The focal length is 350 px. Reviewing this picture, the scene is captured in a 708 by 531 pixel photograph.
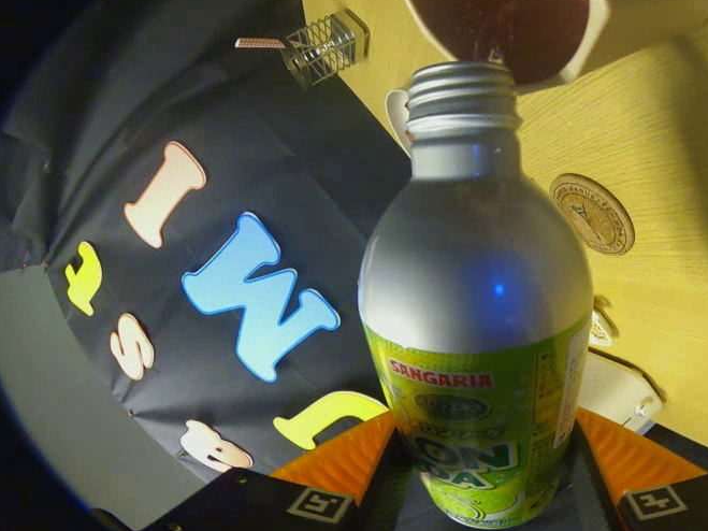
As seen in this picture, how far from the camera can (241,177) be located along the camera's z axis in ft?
2.461

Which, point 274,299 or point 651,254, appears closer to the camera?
point 651,254

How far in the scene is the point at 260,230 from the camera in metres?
0.754

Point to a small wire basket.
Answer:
[321,47]

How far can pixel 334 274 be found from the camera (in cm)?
73.5

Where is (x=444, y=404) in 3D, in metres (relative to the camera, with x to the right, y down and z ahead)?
(0.021, 0.041, 0.082)

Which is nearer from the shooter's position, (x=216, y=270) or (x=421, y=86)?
(x=421, y=86)

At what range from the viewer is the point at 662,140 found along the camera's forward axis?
133mm

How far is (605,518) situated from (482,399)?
5.1 centimetres

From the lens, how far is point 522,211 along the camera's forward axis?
0.073m

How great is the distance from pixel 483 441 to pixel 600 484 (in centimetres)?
3.9

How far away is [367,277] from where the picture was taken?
3.54 inches

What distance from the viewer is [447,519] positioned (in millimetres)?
735

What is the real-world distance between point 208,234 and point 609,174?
0.781 m

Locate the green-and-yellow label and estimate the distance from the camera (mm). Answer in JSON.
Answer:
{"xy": [486, 410], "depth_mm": 78}

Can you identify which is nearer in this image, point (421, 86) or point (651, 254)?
point (421, 86)

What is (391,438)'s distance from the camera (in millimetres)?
119

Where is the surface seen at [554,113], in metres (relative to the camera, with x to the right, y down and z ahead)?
(0.139, -0.136, 0.211)

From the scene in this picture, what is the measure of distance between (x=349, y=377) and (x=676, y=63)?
2.604 feet
